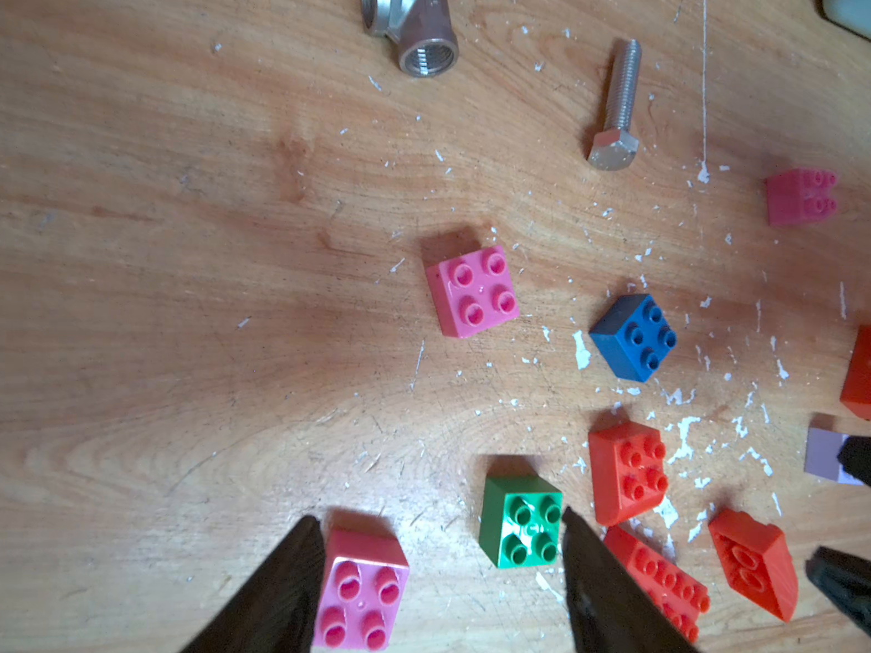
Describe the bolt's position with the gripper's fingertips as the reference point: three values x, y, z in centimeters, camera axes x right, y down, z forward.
[9.0, -13.2, 9.4]
